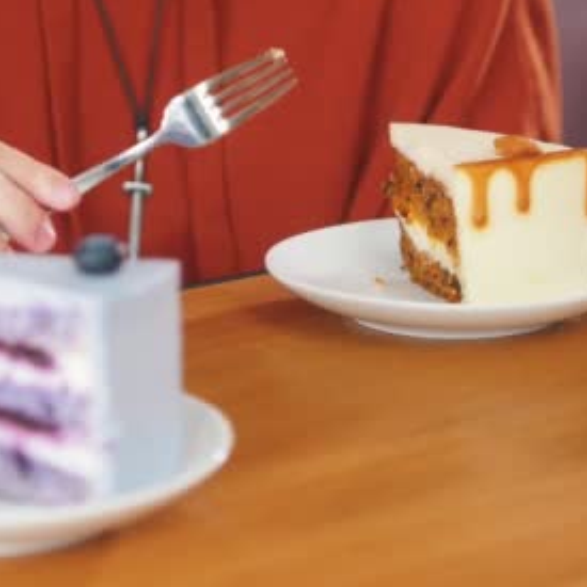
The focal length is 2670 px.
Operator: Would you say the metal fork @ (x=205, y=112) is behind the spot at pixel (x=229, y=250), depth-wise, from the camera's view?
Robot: no
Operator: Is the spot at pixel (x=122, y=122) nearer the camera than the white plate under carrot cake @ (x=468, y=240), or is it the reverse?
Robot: the white plate under carrot cake @ (x=468, y=240)
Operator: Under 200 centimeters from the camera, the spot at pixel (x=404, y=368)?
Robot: yes
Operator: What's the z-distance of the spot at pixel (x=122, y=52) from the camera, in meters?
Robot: about 1.44 meters
